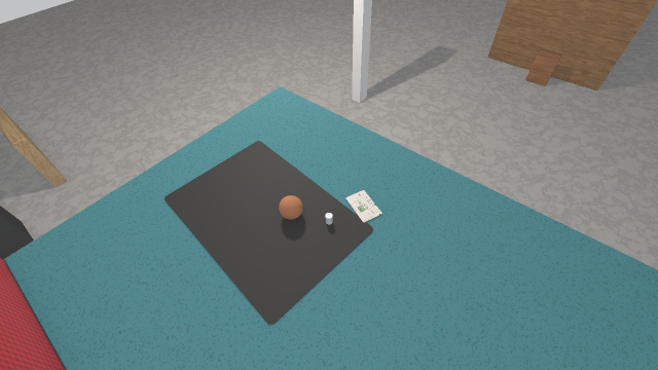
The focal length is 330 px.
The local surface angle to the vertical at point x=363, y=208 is 90°.
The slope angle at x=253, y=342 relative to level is 0°.
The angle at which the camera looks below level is 49°.
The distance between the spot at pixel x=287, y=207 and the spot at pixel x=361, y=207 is 0.18 m.
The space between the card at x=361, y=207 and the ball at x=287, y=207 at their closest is 0.11 m.
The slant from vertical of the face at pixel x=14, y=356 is 0°.
